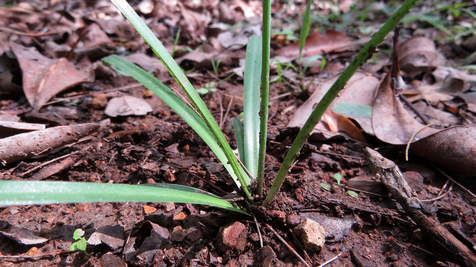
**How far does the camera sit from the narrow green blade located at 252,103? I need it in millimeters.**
170 millimeters

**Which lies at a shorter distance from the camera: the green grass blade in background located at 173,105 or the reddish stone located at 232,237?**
The reddish stone

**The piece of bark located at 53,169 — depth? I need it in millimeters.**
175 millimeters

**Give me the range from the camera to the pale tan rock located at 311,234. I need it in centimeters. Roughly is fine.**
14 centimeters

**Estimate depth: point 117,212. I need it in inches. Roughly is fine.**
6 inches

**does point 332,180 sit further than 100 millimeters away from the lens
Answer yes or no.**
Yes

